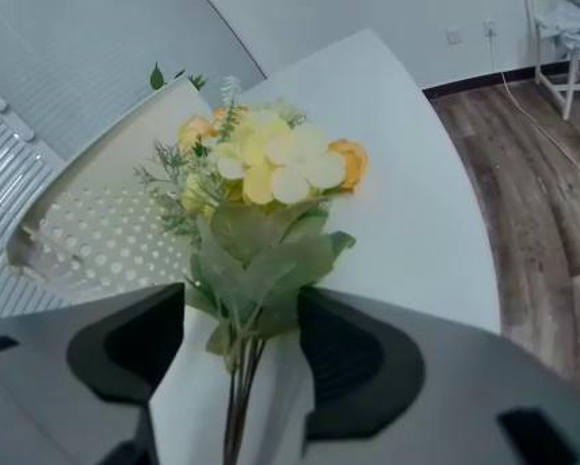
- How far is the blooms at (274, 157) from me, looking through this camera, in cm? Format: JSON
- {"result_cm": 7.3}
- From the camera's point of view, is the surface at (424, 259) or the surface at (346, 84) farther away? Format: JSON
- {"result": "surface at (346, 84)"}
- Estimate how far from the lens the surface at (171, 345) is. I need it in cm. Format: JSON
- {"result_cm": 7.6}
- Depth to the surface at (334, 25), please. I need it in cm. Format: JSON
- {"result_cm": 80.5}
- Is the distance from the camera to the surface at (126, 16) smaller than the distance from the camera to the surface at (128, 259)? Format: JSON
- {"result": false}
